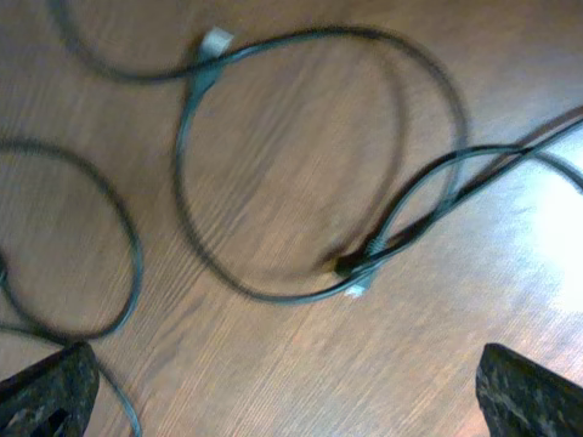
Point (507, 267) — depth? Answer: About 10.8 inches
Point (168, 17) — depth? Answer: About 10.9 inches
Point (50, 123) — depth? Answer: About 11.9 inches
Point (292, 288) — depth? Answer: About 11.8 inches
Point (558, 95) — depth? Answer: About 9.8 inches
